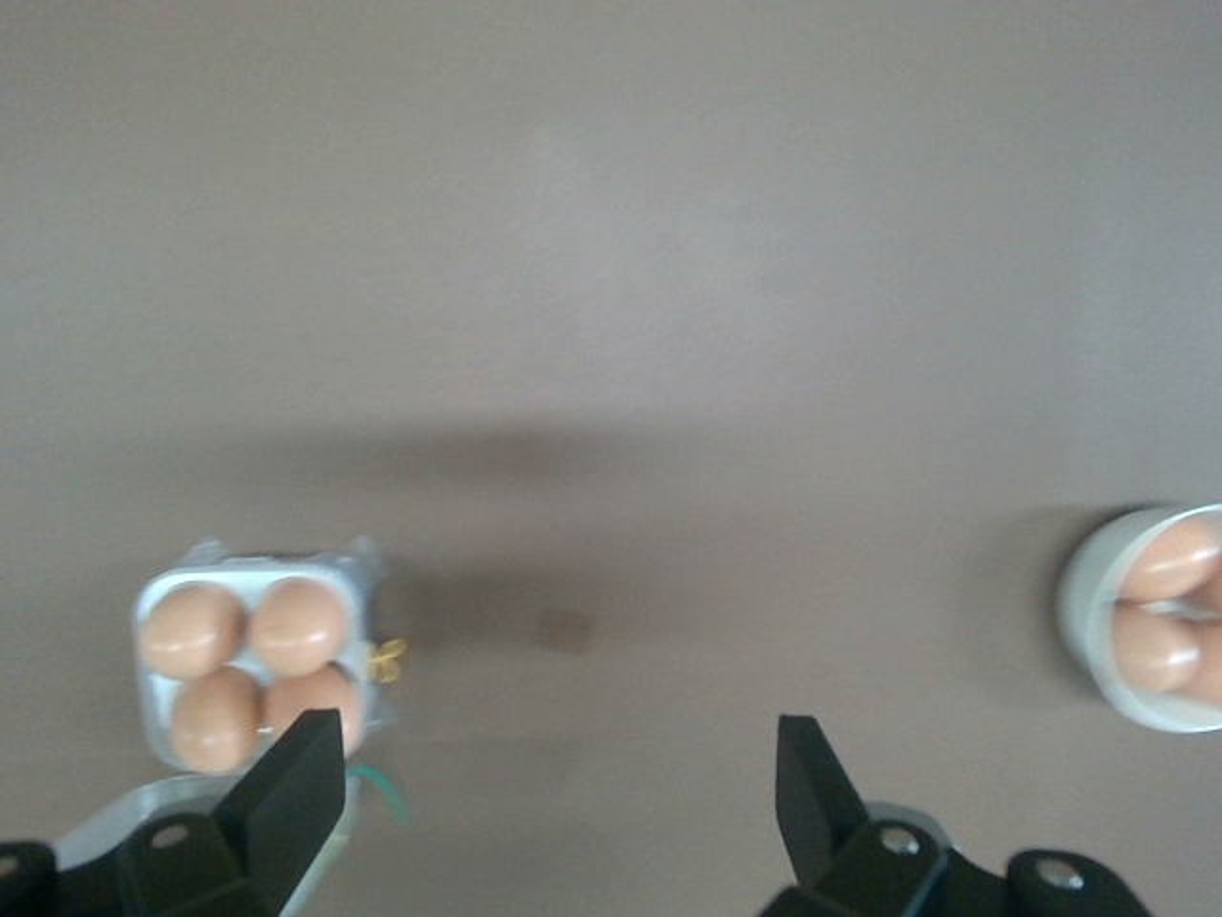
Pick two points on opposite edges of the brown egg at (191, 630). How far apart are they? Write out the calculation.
Physical span ≈ 3.8 cm
Edge pixels: (161, 600), (222, 661)
Apparent span = sqrt((222 - 161)^2 + (661 - 600)^2) = 86 px
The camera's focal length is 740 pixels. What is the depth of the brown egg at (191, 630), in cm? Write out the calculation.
Depth = focal length * physical span / apparent span = 740 * 3.8 / 86 = 32.7 cm
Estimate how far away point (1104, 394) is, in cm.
39.2
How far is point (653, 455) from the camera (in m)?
0.384
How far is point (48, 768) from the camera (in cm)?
38.9
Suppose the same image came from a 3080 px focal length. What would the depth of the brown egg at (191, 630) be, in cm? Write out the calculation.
Depth = focal length * physical span / apparent span = 3080 * 3.8 / 86 = 136.1 cm
